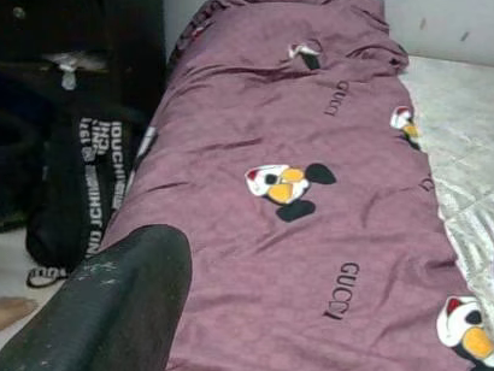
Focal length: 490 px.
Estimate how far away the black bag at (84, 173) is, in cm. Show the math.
True span: about 38.2 cm
Edge pixels: (55, 280), (103, 108)
Apparent span = sqrt((103 - 55)^2 + (280 - 108)^2) = 179 px
Distance = focal length * true span / apparent span = 490 * 38.2 / 179 = 104.6 cm
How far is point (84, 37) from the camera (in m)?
0.915
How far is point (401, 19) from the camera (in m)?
1.245
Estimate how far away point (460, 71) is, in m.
1.236
